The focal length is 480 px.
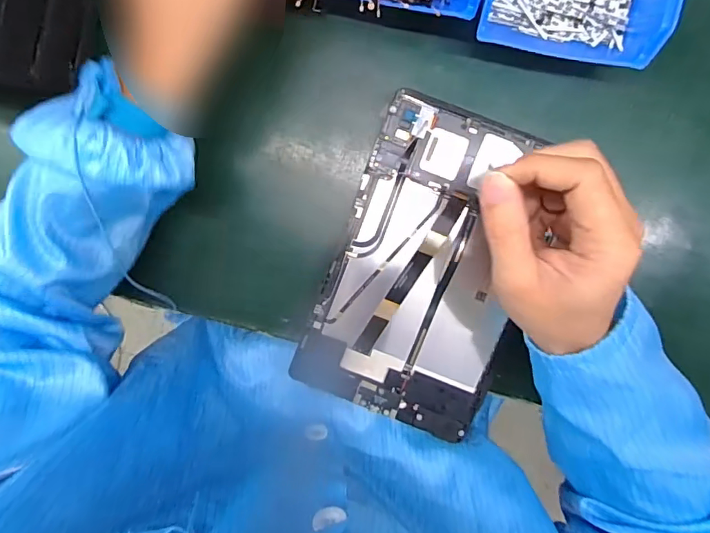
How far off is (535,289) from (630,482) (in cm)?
18.0

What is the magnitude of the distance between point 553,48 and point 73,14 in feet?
1.190

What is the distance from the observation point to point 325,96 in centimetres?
39.0

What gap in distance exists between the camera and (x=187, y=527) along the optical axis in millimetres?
270

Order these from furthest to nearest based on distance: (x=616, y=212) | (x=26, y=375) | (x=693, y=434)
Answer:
(x=693, y=434)
(x=26, y=375)
(x=616, y=212)

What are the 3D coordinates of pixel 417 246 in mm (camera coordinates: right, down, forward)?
(48, -16, 373)

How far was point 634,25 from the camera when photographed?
0.357 metres

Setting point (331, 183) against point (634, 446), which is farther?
point (331, 183)

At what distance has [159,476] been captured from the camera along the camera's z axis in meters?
0.318

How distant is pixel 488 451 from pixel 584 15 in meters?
0.346

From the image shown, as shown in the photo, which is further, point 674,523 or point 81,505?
point 674,523

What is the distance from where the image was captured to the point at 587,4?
363 millimetres

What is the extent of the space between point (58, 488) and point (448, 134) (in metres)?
0.335

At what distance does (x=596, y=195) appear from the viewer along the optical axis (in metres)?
0.237

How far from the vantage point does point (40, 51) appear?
32.9 cm

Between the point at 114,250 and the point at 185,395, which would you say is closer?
the point at 114,250

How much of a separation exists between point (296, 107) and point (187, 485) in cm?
29.4

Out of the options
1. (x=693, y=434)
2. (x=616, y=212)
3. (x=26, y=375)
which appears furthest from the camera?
(x=693, y=434)

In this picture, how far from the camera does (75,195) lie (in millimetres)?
296

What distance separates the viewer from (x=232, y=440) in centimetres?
38.7

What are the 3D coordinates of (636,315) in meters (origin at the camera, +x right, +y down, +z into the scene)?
(0.175, 0.030, 0.300)

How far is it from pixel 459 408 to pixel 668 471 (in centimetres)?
14.3

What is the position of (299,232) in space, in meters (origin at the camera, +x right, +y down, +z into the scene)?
(-0.048, -0.030, 0.409)
